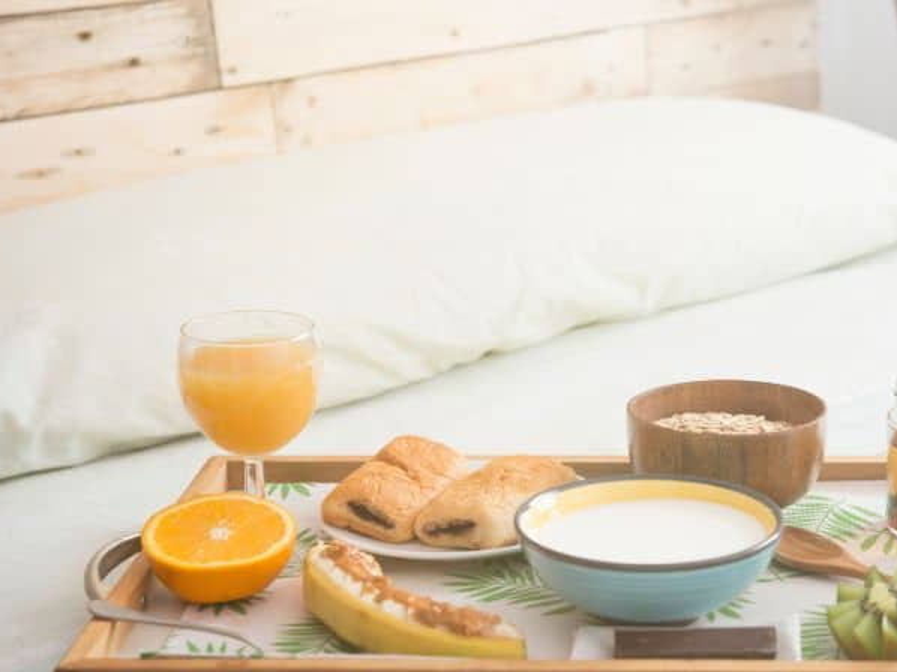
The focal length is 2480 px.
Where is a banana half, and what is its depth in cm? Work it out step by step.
Location: (396, 611)
Edges: (305, 576), (524, 657)
Apparent size = sqrt((524 - 305)^2 + (657 - 576)^2) = 233 px
True size: about 11.9 cm
Distance = focal length * true size / apparent size = 2480 * 11.9 / 233 = 126.7 cm
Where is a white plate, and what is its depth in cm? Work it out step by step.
Location: (416, 548)
Edges: (321, 527), (519, 551)
Apparent size = sqrt((519 - 321)^2 + (551 - 527)^2) = 199 px
True size: about 11.1 cm
Distance = focal length * true size / apparent size = 2480 * 11.1 / 199 = 138.3 cm
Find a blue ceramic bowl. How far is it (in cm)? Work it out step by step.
Location: (647, 576)
Edges: (524, 549), (773, 552)
Apparent size = sqrt((773 - 524)^2 + (552 - 549)^2) = 249 px
True size: about 12.7 cm
Distance = focal length * true size / apparent size = 2480 * 12.7 / 249 = 126.5 cm
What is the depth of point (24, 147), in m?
2.034
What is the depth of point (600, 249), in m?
1.905
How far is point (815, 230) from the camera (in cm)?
203.9
